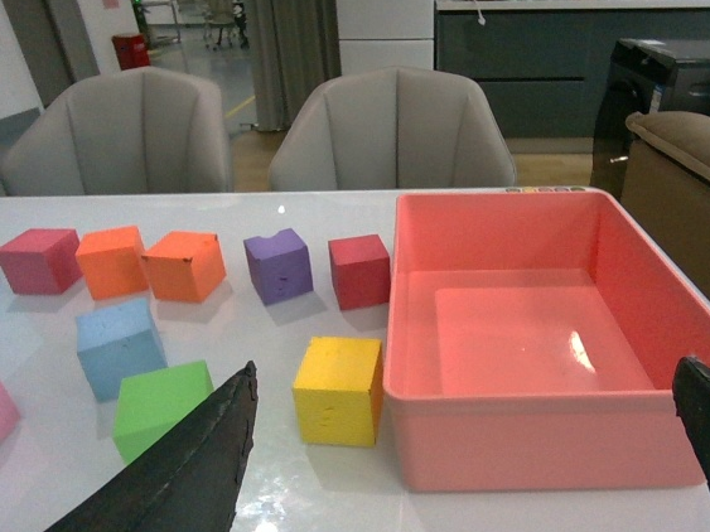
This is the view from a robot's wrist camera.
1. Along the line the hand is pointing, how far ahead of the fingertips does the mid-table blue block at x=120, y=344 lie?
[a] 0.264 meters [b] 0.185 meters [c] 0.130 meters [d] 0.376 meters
[a] 0.264 meters
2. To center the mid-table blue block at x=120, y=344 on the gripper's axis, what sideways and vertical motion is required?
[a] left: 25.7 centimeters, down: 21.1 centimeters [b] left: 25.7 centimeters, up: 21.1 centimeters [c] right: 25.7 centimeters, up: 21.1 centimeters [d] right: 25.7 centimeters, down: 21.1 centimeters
[a] left: 25.7 centimeters, down: 21.1 centimeters
